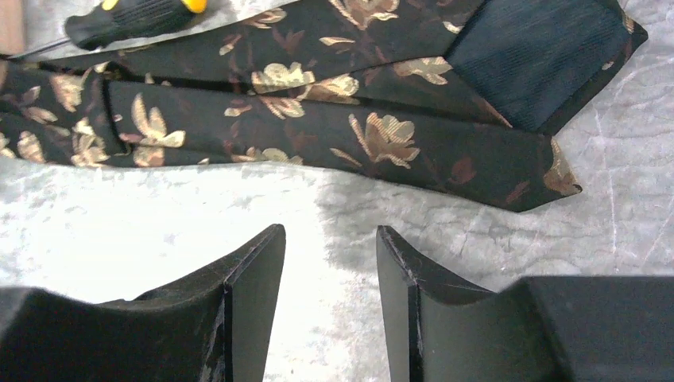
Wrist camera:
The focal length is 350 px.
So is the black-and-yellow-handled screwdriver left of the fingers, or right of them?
The black-and-yellow-handled screwdriver? left.
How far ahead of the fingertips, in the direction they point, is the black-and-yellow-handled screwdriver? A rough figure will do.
I'd say 89 millimeters.
